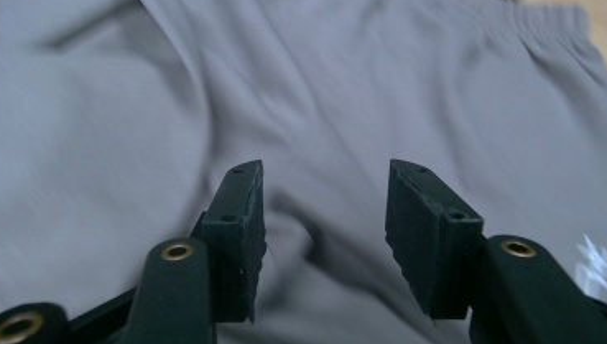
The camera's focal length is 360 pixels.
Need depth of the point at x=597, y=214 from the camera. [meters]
Around 0.192m.
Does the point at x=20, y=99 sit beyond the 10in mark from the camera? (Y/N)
N
